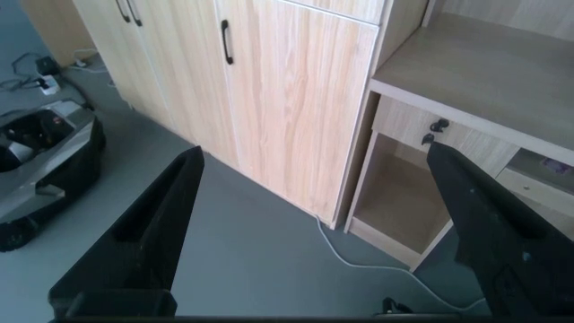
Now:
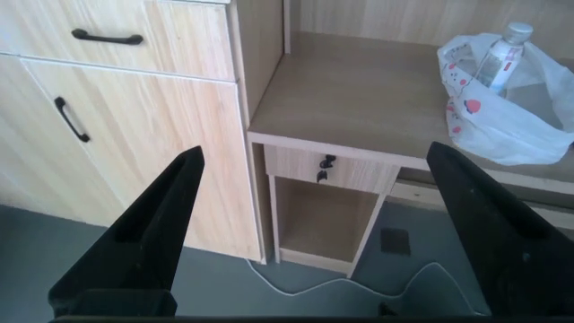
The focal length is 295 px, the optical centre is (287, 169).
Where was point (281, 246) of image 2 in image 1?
[354, 215]
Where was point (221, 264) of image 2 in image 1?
[294, 215]
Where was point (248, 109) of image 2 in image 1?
[379, 58]
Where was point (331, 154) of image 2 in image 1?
[445, 118]
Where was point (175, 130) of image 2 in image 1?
[306, 66]
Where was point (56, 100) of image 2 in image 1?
[223, 21]
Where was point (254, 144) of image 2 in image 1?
[371, 93]
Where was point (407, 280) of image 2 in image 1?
[476, 297]
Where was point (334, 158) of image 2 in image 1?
[447, 124]
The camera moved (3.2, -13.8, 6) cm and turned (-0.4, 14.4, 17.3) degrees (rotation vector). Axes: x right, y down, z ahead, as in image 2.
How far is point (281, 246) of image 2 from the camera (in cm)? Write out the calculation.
In image 1: (354, 215)
Lens distortion: small
With the camera's turn undone = (354, 215) rotated by (0.4, -14.4, -17.3) degrees = (290, 201)
Disparity in y = 201 - 246 = -45 px
Pixels from centre = 201 - 169 = 32 px
Depth = (focal length × move down - pixels from centre × move ahead) / disparity = (295 × (-13.8) - 32 × 6) / (-45) = (-4071 - 192) / (-45) = -4263 / (-45) = 94.7 cm
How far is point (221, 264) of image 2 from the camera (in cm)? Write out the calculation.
In image 1: (294, 215)
Lens distortion: small
With the camera's turn undone = (294, 215) rotated by (0.4, -14.4, -17.3) degrees = (233, 221)
Disparity in y = 221 - 264 = -43 px
Pixels from centre = 221 - 169 = 52 px
Depth = (focal length × move down - pixels from centre × move ahead) / disparity = (295 × (-13.8) - 52 × 6) / (-43) = (-4071 - 312) / (-43) = -4383 / (-43) = 101.9 cm
